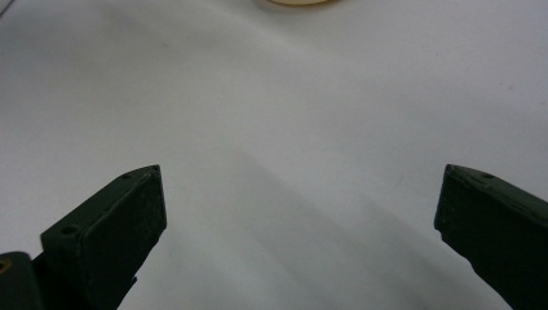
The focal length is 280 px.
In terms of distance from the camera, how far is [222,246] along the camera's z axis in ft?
0.42

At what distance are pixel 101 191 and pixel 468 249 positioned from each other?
0.318 feet

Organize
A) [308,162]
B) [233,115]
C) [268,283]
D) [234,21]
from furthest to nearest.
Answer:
[234,21] > [233,115] > [308,162] > [268,283]

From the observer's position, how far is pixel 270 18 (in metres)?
0.20

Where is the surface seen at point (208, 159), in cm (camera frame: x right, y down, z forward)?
(-3.5, 0.3, 15.2)

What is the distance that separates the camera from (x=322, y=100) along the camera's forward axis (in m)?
0.16

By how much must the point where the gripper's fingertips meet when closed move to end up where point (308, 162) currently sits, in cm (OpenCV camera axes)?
(0.9, -0.3, 3.0)

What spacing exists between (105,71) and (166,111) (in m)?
0.07

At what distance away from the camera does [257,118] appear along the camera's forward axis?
0.528 ft

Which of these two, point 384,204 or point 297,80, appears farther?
point 297,80

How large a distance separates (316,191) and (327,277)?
3.8cm

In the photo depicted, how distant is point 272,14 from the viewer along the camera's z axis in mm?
205

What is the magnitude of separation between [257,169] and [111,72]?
0.14 metres

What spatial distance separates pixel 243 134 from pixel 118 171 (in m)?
0.07

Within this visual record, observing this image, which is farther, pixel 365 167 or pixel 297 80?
pixel 297 80

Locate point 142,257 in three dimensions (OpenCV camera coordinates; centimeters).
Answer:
(-3.6, 2.9, 7.8)

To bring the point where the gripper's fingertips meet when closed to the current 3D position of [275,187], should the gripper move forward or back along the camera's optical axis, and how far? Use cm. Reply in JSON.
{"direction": "forward", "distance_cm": 2.6}

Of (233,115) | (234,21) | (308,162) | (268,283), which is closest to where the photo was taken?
(268,283)

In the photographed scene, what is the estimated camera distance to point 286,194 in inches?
5.35

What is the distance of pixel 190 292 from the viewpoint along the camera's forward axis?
120mm

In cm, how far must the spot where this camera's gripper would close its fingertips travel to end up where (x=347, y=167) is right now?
3.8

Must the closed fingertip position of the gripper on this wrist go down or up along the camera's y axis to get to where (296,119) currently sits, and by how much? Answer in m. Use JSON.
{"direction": "up", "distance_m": 0.026}

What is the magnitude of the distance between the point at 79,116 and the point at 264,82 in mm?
123

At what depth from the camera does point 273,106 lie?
16.3cm

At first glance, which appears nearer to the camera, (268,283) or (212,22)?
(268,283)

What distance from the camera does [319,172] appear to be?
139mm

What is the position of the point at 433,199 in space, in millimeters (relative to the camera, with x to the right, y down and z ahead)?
(72, 20, 125)
